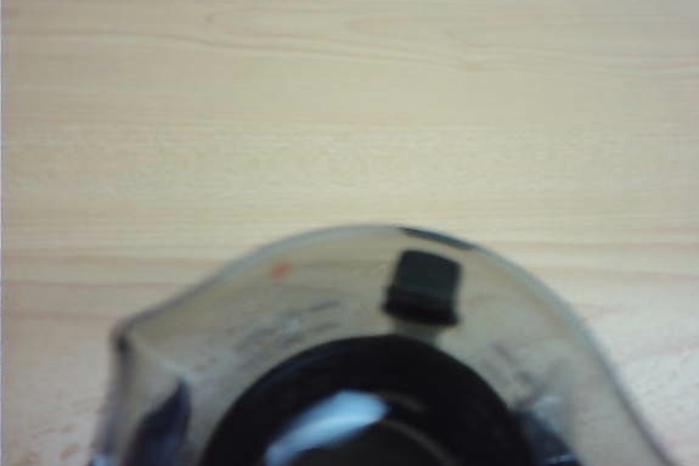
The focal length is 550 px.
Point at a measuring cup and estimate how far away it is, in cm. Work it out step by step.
Location: (389, 383)
Endpoints: (113, 358), (604, 358)
Apparent span = 604 - 113 = 491 px
Real span ≈ 11.8 cm
Distance from the camera = focal length × real span / apparent span = 550 × 11.8 / 491 = 13.2 cm
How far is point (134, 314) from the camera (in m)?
0.136
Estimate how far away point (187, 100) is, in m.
0.205
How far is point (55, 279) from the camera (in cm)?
14.1
